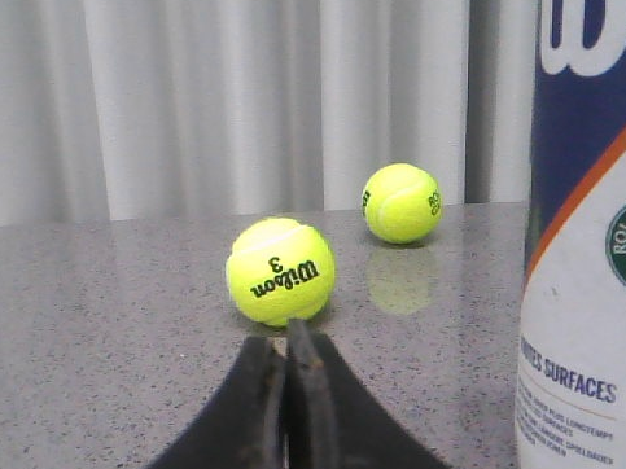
| the can depth value (cm) | 18 |
| pixel of the ball | (279, 272) |
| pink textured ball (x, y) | No pink textured ball visible. |
